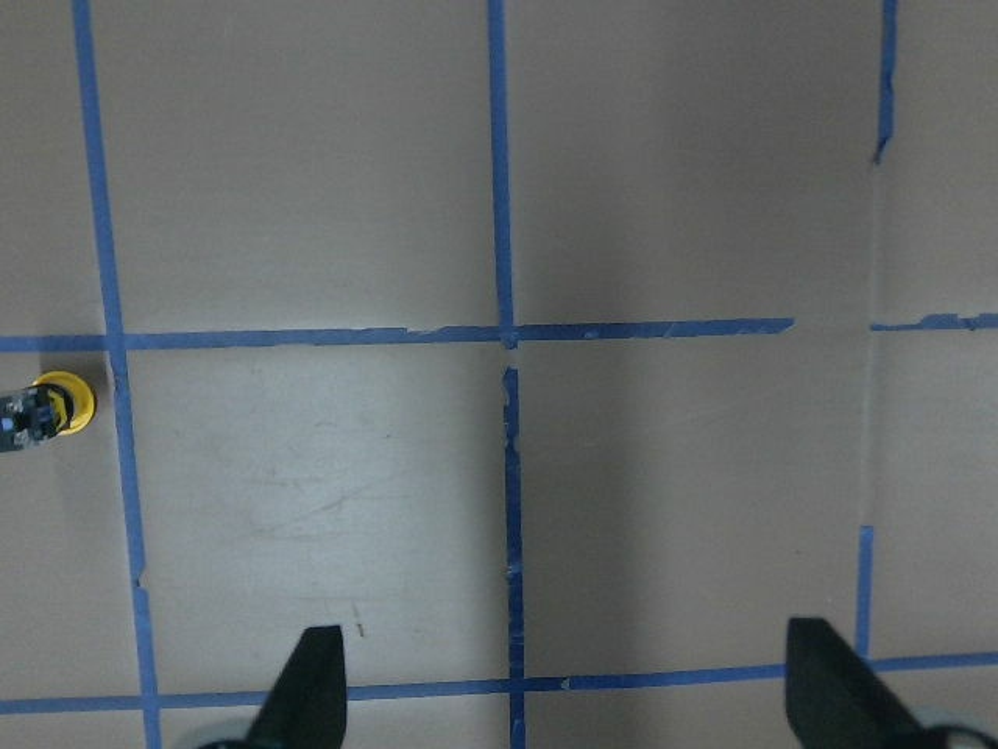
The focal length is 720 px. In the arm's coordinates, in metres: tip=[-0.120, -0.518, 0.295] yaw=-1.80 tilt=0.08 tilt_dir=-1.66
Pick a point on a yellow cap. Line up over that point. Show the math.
Yellow cap: at (84, 401)
Spot straight below the gripper: (490, 419)
Offset right in the image ≈ -0.245 m
Offset up in the image ≈ 0.022 m
Image right, in the arm's axes = (cos(yaw), sin(yaw)) = (cos(-1.80), sin(-1.80)) = (-0.227, -0.974)
Image up, in the arm's axes = (-sin(yaw), cos(yaw)) = (0.974, -0.227)
Move = offset right · image right + offset up · image up = -0.245 · (-0.227, -0.974) + 0.022 · (0.974, -0.227) = (0.077, 0.234) m
New position = tip + move = (-0.120, -0.518) + (0.077, 0.234) = (-0.043, -0.284) m
Length of the move = √(0.077² + 0.234²) = 0.246 m
Lined up before moving (within 0.02 m)? 0.246 ≥ 0.02, so no
